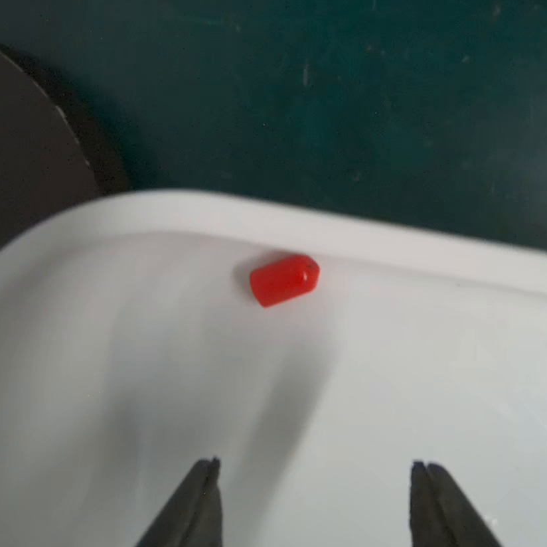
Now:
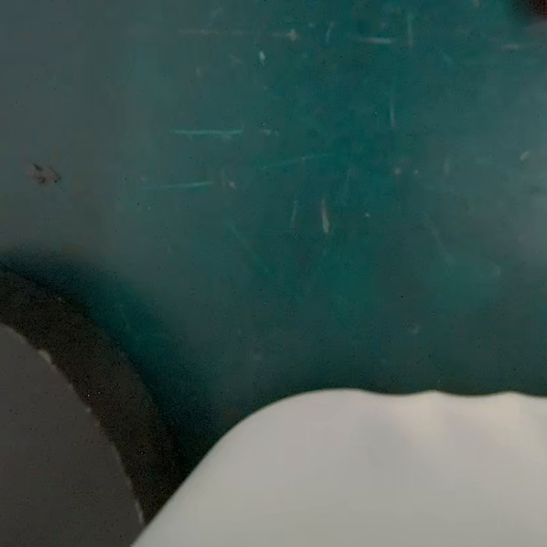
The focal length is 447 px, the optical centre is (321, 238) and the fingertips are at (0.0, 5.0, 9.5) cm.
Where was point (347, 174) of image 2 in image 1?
[330, 42]
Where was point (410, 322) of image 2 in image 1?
[354, 171]
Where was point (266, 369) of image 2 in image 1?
[233, 187]
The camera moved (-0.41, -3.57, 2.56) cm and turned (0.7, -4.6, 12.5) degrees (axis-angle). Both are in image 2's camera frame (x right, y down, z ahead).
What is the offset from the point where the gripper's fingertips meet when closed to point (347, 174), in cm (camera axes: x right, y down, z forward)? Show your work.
In image 1: (330, 42)
Lens distortion: small, but non-square pixels can throw off triangulation
Estimated depth ~ 9.6 cm
Right of the camera = (x - centre x) * depth / focal length = (347 - 321) * 9.6 / 447 = 0.6 cm
Down from the camera = (y - centre y) * depth / focal length = (174 - 238) * 9.6 / 447 = -1.4 cm
From the fingertips = (right, down, depth) - fingertips = (0.6, -1.4, 9.6) - (0.0, 5.0, 9.5) = (0.6, -6.4, 0.1) cm
Is that point where the fingertips would close? no
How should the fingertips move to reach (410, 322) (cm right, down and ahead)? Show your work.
In image 1: (354, 171)
Lens distortion: small
Without the rotation = (354, 171) rotated by (-0.7, 4.6, -12.5) degrees = (375, 167)
Shift in y = 167 - 322 = -155 px
Pixels from centre = 167 - 238 = -71 px
Depth = (focal length * move down - pixels from centre * move ahead) / shift = (447 * (-3.57) - (-71) * 2.56) / (-155) = (-1595.79 - (-181.76)) / (-155) = -1414.03 / (-155) = 9.1 cm
Right of the camera = (x - centre x) * depth / focal length = (410 - 321) * 9.1 / 447 = 1.8 cm
Down from the camera = (y - centre y) * depth / focal length = (322 - 238) * 9.1 / 447 = 1.7 cm
From the fingertips = (right, down, depth) - fingertips = (1.8, 1.7, 9.1) - (0.0, 5.0, 9.5) = (1.8, -3.3, -0.4) cm
Is that point where the fingertips would close? no
